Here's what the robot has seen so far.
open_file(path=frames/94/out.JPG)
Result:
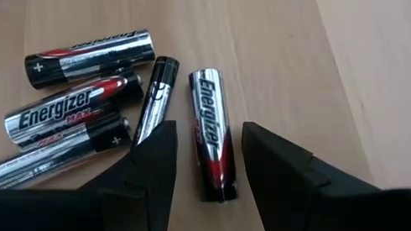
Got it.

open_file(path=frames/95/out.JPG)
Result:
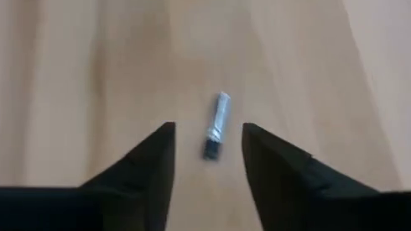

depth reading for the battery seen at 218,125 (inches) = 7.1
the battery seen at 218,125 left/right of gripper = right
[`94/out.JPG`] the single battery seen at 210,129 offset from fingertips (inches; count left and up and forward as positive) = +0.0, +0.2, -0.2
